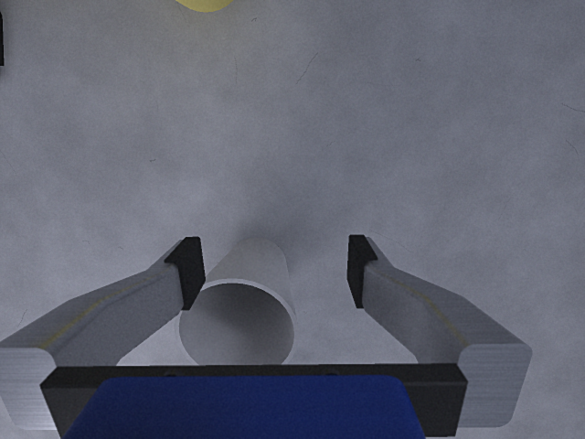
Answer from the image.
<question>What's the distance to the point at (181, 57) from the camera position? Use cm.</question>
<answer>Approximately 21.8 centimeters.</answer>
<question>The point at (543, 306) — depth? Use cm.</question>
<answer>Approximately 27.9 centimeters.</answer>
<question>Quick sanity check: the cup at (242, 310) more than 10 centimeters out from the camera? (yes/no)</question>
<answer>Yes.</answer>
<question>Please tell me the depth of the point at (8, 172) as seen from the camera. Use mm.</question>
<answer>Approximately 248 millimeters.</answer>
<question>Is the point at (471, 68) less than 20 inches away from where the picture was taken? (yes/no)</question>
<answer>Yes.</answer>
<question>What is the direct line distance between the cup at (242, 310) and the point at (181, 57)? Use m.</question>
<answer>Approximately 0.206 meters.</answer>
